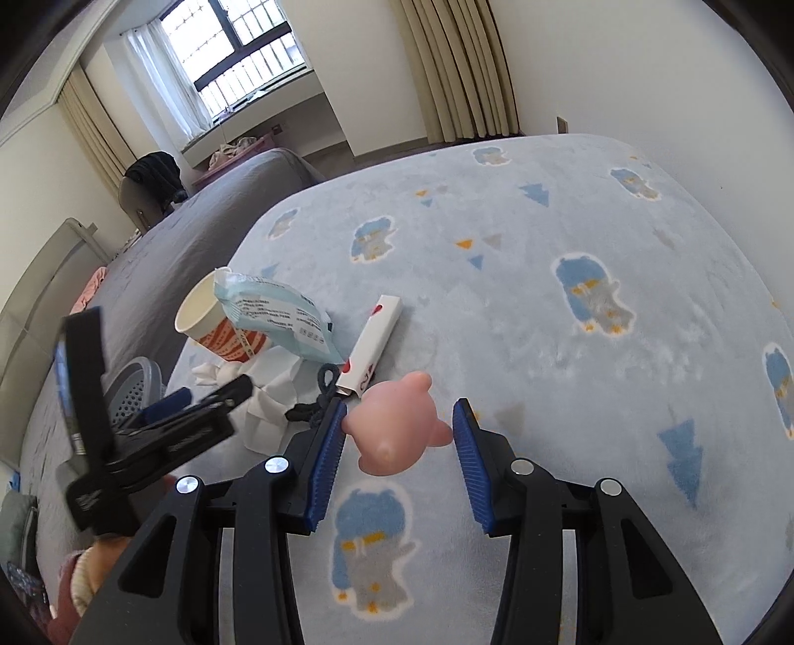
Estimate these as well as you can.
Suppose I rotate this shot 90° clockwise to make it portrait. Will the light blue wipes packet at (254, 303) sit lower or higher in the frame than the pink pig toy? higher
From the camera's view, does putting your hand on the right side of the pink pig toy and pushing move the pink pig toy toward the light blue wipes packet at (254, 303)? yes
If the rule is 'grab the light blue wipes packet at (254, 303) unless it is farther from the camera than the pink pig toy', should the light blue wipes packet at (254, 303) be grabbed? no
Of two statements, 'the red-striped paper cup is left of the centre' and 'the red-striped paper cup is right of the centre', which is false, the second or the first? the second
